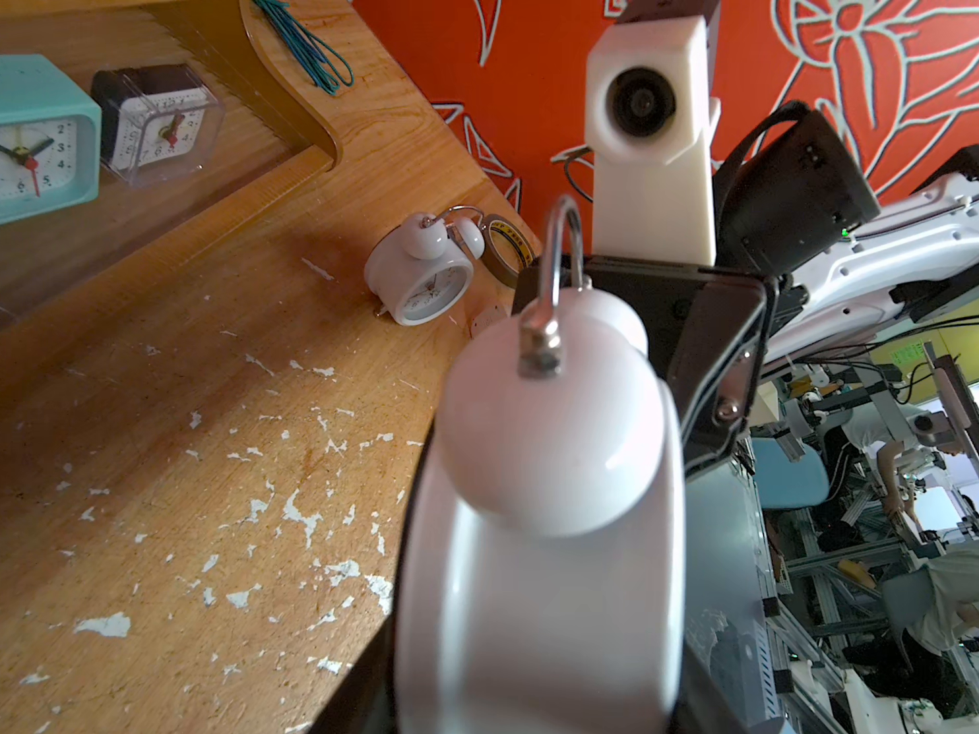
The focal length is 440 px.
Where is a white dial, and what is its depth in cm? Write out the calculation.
Pixel: (23, 157)
Endpoints: (19, 124), (29, 200)
Span in the image = sqrt((29 - 19)**2 + (200 - 124)**2) = 77 px
True span ~ 3.5 cm
Distance from the camera = focal length * true span / span in the image = 440 * 3.5 / 77 = 20.0 cm
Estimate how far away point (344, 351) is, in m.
0.355
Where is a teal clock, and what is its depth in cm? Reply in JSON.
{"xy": [0, 113], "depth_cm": 18.6}
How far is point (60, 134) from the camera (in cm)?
21.1
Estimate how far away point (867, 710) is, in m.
0.779
